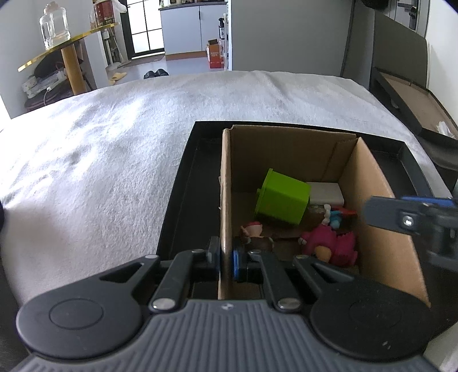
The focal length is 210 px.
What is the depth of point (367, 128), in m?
0.368
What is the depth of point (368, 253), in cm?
15.7
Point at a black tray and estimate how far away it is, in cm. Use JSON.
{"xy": [191, 220], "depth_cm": 22.3}
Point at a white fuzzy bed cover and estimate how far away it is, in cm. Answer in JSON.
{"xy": [89, 164], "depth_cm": 30.3}
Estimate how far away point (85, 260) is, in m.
0.192
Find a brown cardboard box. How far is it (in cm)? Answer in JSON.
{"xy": [304, 154], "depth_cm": 20.4}
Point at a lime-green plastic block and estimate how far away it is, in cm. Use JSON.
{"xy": [283, 197], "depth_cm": 18.6}
